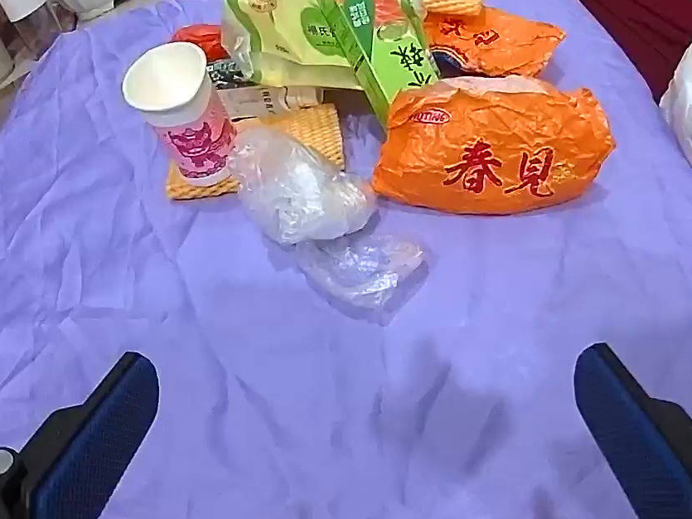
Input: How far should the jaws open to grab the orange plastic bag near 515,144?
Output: It's about 3 in across.
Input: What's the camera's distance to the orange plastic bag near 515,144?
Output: 11 in or so.
